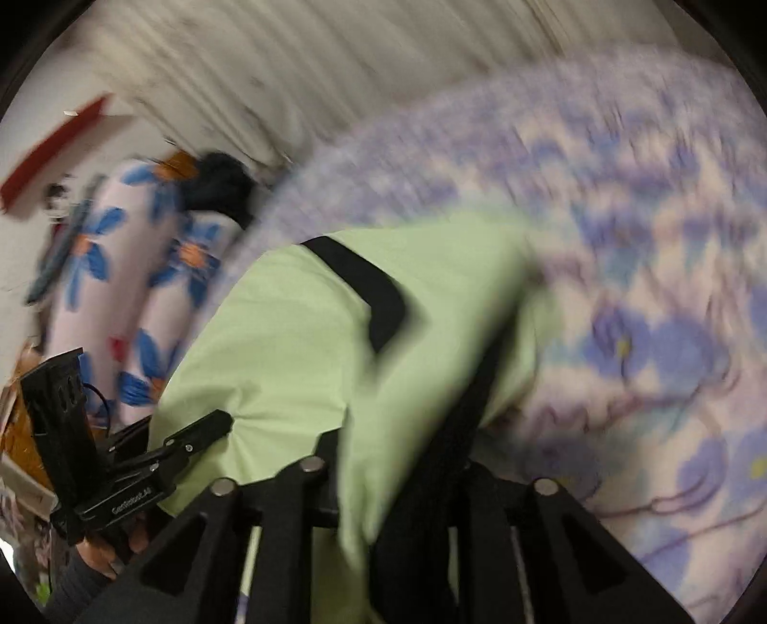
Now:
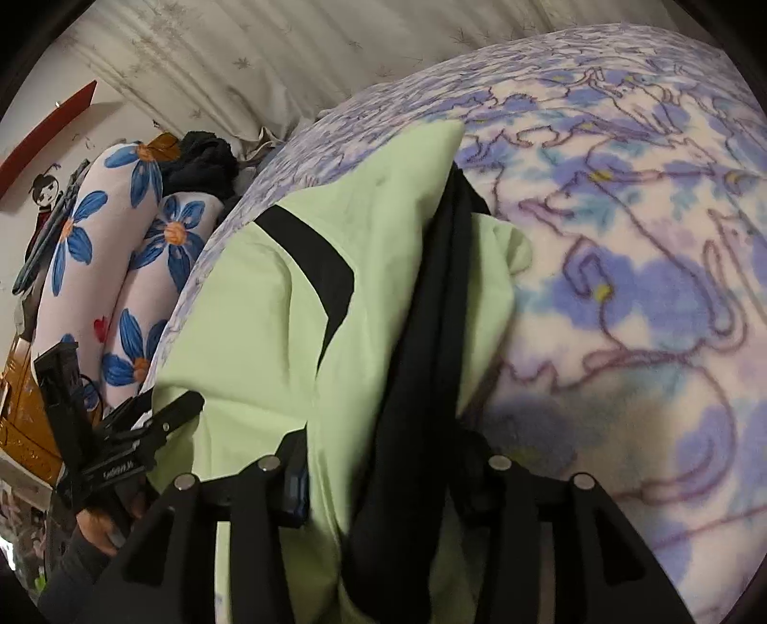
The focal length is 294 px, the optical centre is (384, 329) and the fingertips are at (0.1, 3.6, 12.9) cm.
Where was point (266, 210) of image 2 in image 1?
[312, 239]
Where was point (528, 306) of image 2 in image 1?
[564, 360]
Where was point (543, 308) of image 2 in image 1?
[576, 362]
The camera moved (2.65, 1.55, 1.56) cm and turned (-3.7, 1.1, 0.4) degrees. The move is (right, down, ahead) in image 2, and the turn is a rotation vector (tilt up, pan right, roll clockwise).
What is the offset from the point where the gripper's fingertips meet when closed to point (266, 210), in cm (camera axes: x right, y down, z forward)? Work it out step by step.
Same point in image 1: (312, 239)
Lens distortion: too large to triangulate
Estimated depth: about 24.8 cm
Right of the camera: about -11.3 cm
Down from the camera: about -11.3 cm
Offset = (right, down, depth) - fingertips = (-11.3, -11.3, 24.8) - (0.1, 3.6, 12.9) = (-11.4, -14.9, 11.9) cm
Would the fingertips close on that exact spot? no
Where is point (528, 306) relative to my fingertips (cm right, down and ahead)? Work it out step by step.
Same point in image 1: (564, 360)
Lens distortion: too large to triangulate
Estimated depth: about 11.5 cm
Right of the camera: about 6.2 cm
Down from the camera: about -1.0 cm
Offset = (right, down, depth) - fingertips = (6.2, -1.0, 11.5) - (0.1, 3.6, 12.9) = (6.1, -4.6, -1.4) cm
Would the fingertips close on that exact spot? no
